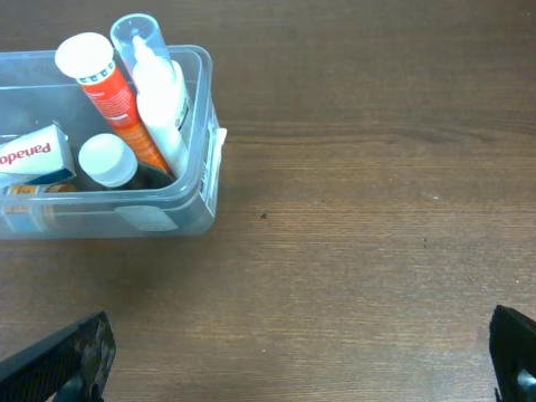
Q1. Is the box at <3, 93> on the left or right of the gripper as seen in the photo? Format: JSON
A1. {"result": "left"}

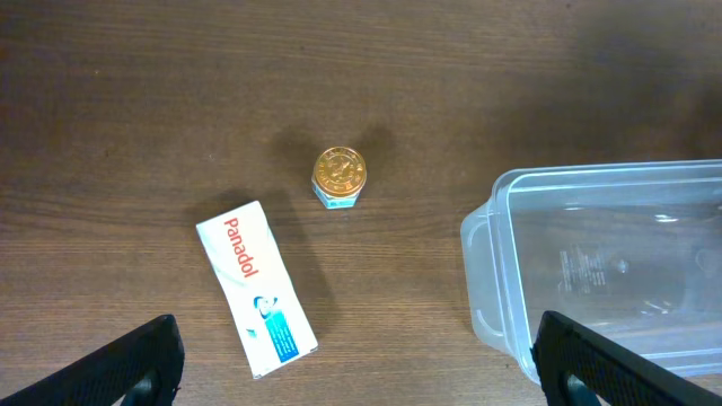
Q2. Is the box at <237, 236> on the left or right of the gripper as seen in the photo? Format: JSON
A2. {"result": "left"}

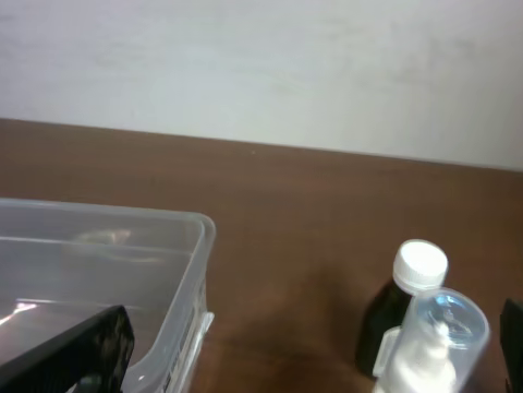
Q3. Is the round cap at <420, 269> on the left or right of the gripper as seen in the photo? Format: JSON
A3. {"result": "right"}

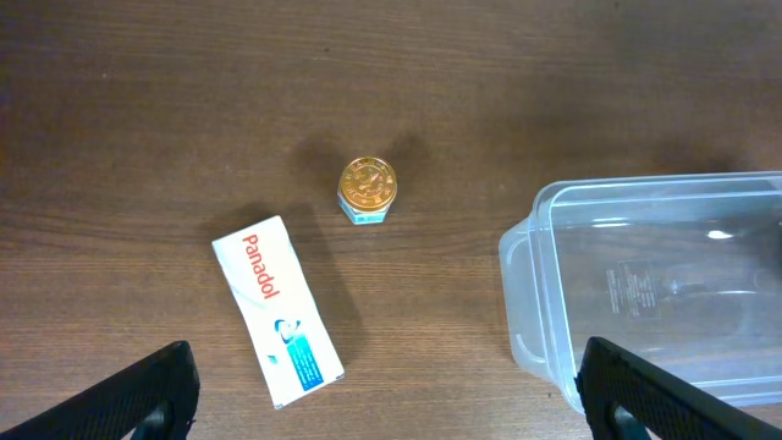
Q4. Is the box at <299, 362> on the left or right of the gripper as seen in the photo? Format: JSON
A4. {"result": "left"}

